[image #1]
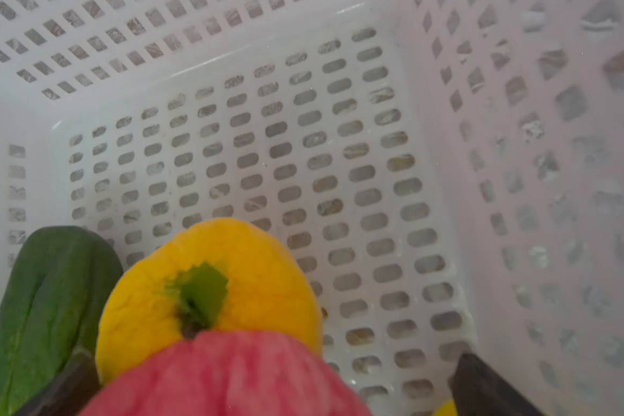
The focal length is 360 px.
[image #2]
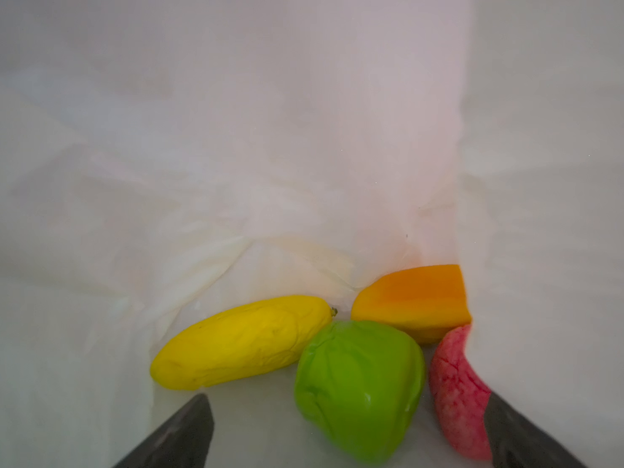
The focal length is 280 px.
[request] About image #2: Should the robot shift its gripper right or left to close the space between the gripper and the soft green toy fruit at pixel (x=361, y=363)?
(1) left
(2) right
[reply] (2)
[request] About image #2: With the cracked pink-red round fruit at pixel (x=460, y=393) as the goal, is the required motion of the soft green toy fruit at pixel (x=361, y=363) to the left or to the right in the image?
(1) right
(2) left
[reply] (1)
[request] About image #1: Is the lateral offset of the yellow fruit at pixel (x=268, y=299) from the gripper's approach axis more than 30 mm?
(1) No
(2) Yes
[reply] (1)
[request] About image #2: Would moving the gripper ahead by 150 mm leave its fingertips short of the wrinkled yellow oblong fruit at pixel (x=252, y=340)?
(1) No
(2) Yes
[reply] (1)
